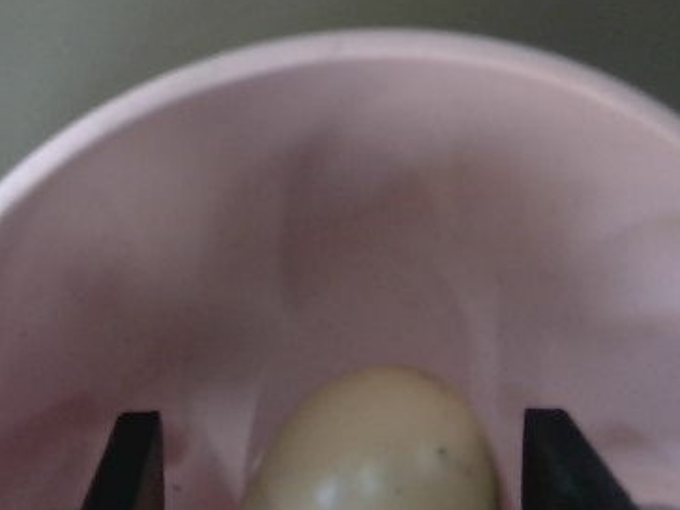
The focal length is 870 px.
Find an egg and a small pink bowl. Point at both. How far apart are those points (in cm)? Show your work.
Egg: at (373, 486), depth ≈ 13.0 cm
Small pink bowl: at (295, 212), depth ≈ 14.7 cm
Gap across the image ≈ 4.1 cm
Depth gap = 14.7 − 13.0 = 1.7 cm
Total distance = √(gap across the image² + depth gap²) = √(4.1² + 1.7²) = 4.4 cm
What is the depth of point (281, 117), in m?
0.12
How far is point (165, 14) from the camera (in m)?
0.15
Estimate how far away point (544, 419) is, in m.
0.15
